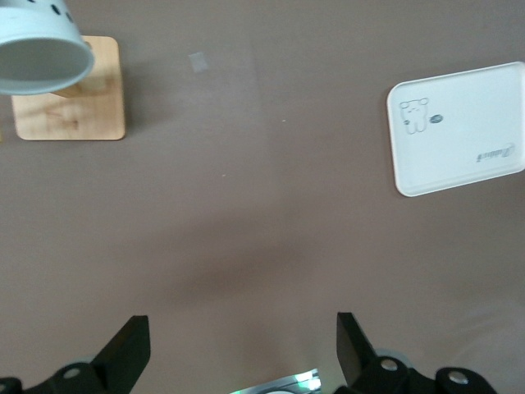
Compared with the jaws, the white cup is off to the left.
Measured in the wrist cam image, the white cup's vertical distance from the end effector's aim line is 7 inches up.
